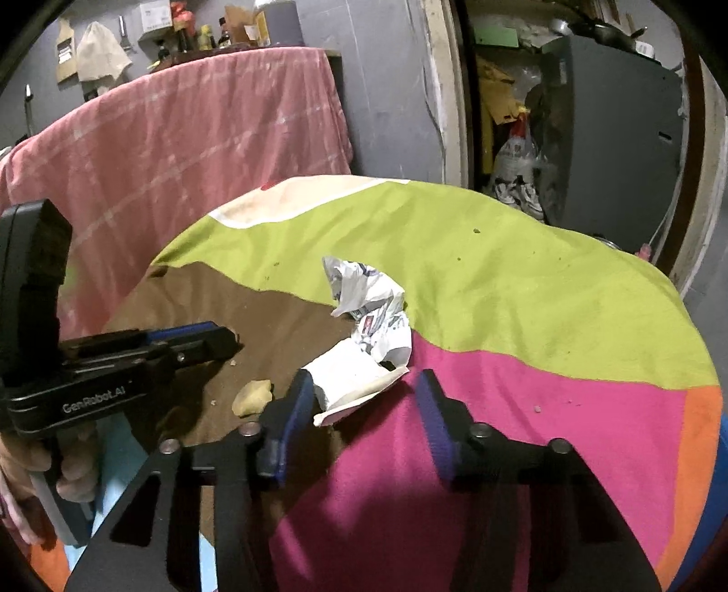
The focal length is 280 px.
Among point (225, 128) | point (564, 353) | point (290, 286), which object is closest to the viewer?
point (564, 353)

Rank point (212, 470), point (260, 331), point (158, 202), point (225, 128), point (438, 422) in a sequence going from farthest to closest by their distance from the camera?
1. point (225, 128)
2. point (158, 202)
3. point (260, 331)
4. point (438, 422)
5. point (212, 470)

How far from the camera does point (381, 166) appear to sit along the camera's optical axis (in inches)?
24.78

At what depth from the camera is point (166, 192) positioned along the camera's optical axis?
0.259 metres

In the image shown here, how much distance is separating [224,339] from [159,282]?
14.4 centimetres

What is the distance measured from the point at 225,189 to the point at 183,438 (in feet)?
1.083

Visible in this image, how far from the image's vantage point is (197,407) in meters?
0.129

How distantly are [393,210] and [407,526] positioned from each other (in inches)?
9.32

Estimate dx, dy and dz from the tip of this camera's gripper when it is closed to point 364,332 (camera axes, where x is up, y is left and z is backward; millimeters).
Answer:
(23, 0, -8)

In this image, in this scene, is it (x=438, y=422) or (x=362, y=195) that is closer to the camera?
(x=438, y=422)

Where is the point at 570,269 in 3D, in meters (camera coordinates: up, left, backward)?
(0.022, -0.138, -0.146)

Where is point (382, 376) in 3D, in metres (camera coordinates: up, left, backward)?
(-0.030, -0.009, -0.112)

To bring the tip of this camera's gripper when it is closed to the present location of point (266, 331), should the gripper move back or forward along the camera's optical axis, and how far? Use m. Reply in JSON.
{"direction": "forward", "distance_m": 0.038}

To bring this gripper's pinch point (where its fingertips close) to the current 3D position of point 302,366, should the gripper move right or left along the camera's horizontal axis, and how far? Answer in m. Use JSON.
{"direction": "left", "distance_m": 0.032}

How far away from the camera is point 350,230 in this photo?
23.5 cm

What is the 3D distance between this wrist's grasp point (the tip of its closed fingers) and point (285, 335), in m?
0.059

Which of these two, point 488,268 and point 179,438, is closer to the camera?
point 179,438

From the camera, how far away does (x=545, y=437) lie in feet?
0.286

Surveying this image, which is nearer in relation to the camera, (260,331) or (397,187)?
(260,331)

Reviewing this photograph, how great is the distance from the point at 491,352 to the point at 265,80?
0.472m

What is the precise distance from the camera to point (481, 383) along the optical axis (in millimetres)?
114

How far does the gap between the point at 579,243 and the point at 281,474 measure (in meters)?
0.238

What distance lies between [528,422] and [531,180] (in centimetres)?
145.9

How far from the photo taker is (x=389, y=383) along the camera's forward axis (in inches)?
4.39

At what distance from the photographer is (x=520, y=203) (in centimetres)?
114.6

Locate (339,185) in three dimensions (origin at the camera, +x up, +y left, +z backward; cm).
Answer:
(12.8, 2.4, -28.4)

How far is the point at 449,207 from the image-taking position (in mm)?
236
